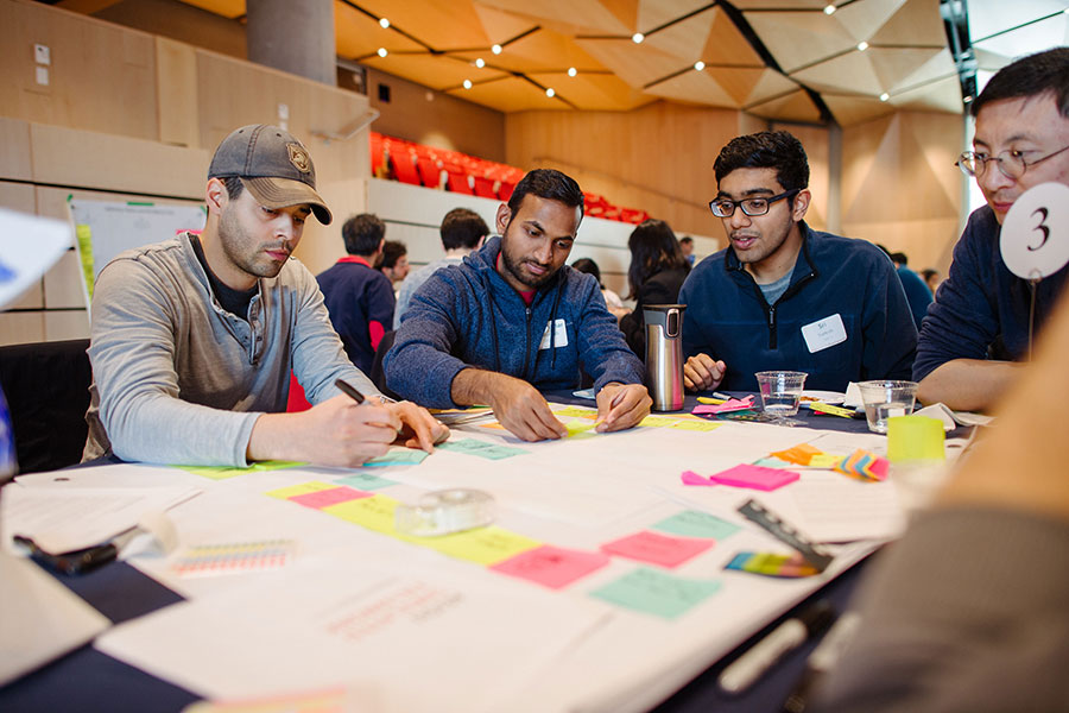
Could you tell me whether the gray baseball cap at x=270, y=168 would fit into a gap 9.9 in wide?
yes

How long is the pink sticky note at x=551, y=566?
4.5 in

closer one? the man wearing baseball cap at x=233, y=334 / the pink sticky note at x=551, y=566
the pink sticky note

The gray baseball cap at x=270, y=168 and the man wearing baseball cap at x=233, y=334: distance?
13.8 in

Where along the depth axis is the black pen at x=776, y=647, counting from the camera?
24.4 in

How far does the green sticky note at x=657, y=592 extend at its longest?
4.3 in

